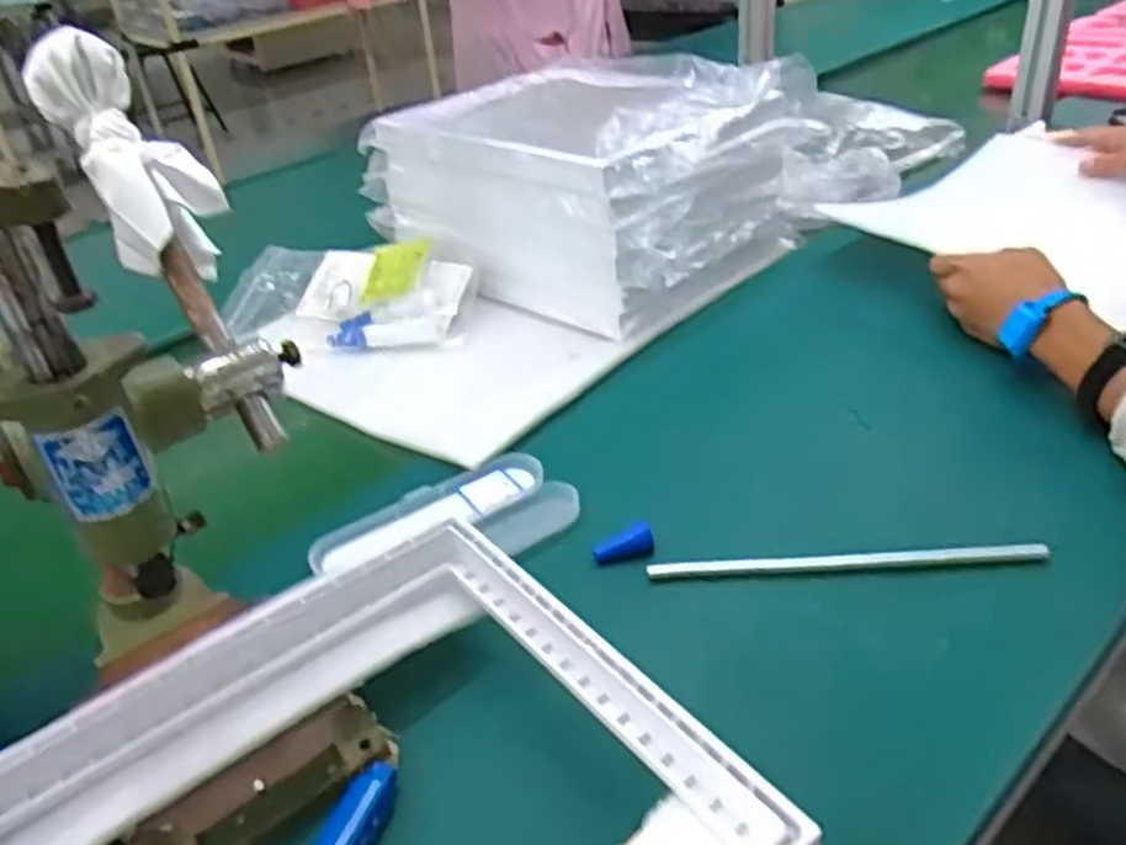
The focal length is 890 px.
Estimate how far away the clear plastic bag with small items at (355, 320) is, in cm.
89.6
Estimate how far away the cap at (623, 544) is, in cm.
58.6
